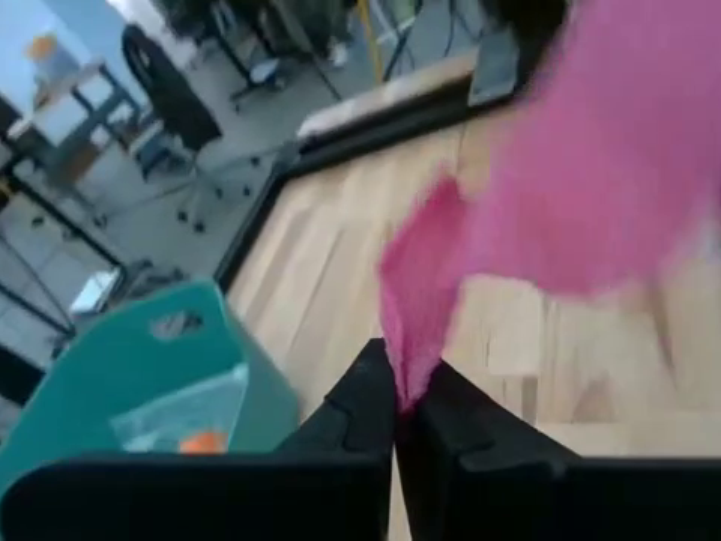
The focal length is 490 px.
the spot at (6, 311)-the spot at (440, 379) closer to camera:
spot at (440, 379)
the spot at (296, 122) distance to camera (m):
3.46
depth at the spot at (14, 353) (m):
1.56
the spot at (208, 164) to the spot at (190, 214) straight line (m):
0.37
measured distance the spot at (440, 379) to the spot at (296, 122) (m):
3.57
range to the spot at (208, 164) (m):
3.33
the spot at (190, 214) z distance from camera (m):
3.28
